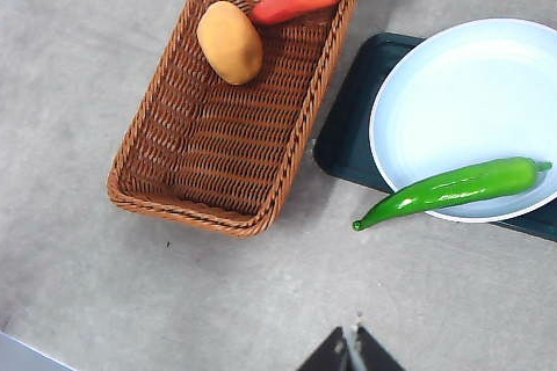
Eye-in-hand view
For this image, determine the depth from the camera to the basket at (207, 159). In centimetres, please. I'd say 54.8 centimetres.
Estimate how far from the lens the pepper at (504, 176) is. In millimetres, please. I'd say 422 millimetres.
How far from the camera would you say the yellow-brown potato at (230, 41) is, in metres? Around 0.510 metres.
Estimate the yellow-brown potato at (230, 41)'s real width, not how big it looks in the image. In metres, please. It measures about 0.055 metres.
